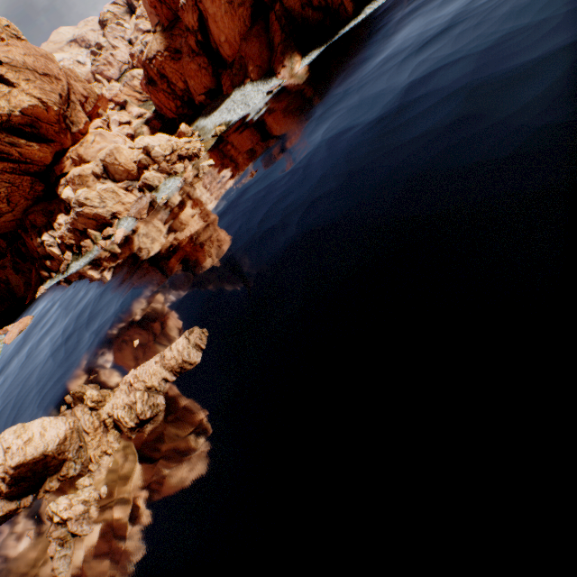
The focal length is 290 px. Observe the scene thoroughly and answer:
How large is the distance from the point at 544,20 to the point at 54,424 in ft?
99.9

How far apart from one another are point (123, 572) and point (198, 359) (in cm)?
694

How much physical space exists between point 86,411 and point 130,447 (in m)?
4.06

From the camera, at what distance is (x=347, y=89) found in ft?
77.3

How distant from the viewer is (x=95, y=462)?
12703 mm

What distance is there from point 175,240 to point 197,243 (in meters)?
4.88

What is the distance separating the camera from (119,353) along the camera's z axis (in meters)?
18.0

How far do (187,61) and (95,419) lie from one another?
65.8 meters

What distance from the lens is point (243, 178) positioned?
81.5 ft

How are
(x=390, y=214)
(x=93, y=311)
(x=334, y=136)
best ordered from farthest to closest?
(x=93, y=311), (x=334, y=136), (x=390, y=214)

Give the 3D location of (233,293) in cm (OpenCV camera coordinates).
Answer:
(-284, 25, 1476)

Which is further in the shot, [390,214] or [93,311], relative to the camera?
[93,311]

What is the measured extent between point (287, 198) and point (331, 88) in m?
15.7

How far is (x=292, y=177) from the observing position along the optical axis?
63.0ft

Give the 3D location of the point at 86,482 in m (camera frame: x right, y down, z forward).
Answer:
(-8.41, 8.08, 11.99)

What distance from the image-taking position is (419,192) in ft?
37.4

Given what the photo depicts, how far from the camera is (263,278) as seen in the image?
1400 cm

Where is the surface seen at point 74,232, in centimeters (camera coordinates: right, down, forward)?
(-3310, -871, 4459)

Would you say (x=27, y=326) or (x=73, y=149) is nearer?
(x=27, y=326)

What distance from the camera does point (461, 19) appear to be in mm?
19109

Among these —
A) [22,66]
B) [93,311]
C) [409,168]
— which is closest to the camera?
[409,168]

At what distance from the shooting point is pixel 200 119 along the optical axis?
178ft

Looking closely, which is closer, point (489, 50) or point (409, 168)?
point (409, 168)
